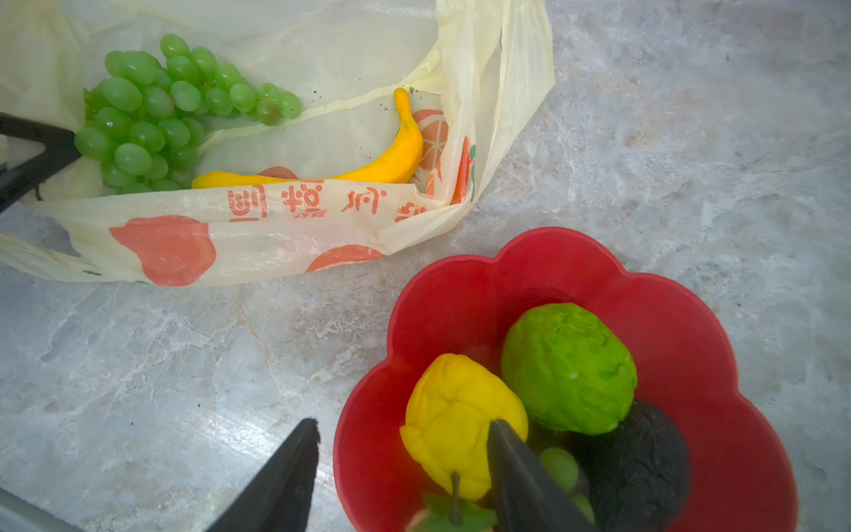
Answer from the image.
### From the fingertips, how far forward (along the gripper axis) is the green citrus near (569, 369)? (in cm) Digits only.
5.8

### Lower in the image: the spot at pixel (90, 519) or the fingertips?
The spot at pixel (90, 519).

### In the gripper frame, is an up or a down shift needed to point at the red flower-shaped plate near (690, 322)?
down

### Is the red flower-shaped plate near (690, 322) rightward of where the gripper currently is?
Yes.

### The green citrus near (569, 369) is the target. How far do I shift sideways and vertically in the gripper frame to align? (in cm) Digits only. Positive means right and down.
[8.5, 3.0]

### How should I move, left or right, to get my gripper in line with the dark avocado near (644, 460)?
right

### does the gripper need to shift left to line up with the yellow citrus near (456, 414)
No.

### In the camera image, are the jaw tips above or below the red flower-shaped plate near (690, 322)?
Below.

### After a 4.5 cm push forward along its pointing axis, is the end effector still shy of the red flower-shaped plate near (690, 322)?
Yes.

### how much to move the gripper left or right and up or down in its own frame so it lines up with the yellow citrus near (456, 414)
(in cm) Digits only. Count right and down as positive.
[2.4, 4.7]

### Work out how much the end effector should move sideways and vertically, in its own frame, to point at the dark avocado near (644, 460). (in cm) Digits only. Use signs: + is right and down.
[13.2, 7.8]

